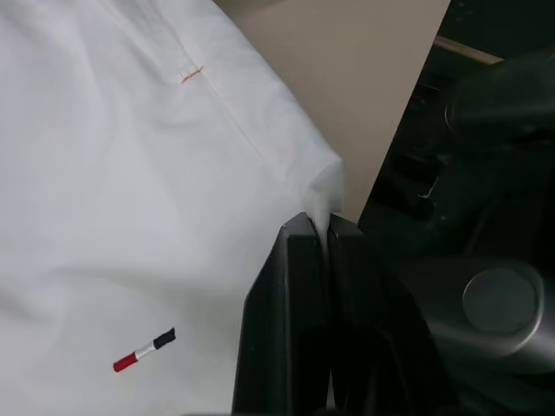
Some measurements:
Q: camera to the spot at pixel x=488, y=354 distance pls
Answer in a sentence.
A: The spot at pixel x=488, y=354 has a depth from the camera of 27.2 centimeters.
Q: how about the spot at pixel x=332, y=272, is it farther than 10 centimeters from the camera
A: No
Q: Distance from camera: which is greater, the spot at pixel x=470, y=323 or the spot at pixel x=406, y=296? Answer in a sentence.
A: Of the two, the spot at pixel x=470, y=323 and the spot at pixel x=406, y=296, the farther is the spot at pixel x=470, y=323.
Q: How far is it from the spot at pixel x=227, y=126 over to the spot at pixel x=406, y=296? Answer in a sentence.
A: A string stretched from the spot at pixel x=227, y=126 to the spot at pixel x=406, y=296 would measure 7.7 centimeters.
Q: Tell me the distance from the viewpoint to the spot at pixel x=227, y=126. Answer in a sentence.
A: The camera is separated from the spot at pixel x=227, y=126 by 11.7 centimeters.
